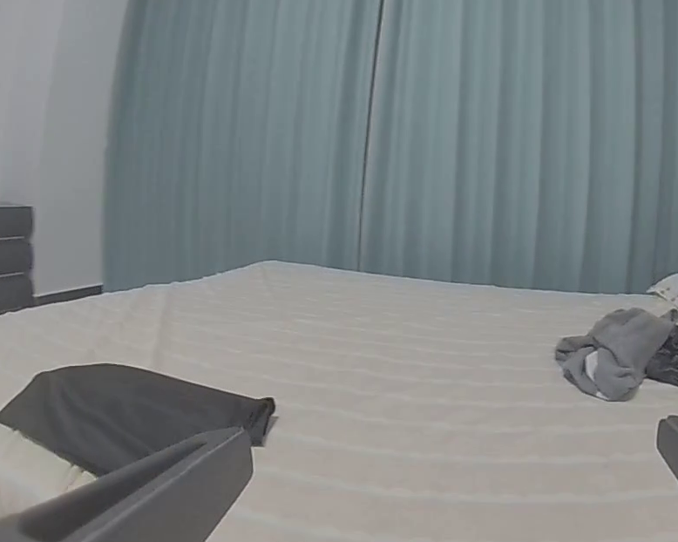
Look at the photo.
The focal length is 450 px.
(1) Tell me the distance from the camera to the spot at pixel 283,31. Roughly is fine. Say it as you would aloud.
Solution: Two hundred six centimetres
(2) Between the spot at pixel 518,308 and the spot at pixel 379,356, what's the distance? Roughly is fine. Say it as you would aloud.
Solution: Sixty centimetres
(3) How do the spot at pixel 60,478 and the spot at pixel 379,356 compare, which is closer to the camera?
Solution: The spot at pixel 60,478
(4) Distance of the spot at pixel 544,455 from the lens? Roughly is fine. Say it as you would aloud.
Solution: Fifty-one centimetres
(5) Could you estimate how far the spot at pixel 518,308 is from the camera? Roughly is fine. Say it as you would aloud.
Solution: One hundred twenty-six centimetres
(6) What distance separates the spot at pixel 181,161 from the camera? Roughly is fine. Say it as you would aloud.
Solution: Two hundred thirty-six centimetres
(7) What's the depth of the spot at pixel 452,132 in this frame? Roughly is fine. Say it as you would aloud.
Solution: One hundred eighty-four centimetres
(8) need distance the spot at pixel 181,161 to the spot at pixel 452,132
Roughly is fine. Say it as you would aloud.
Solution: One hundred forty-three centimetres
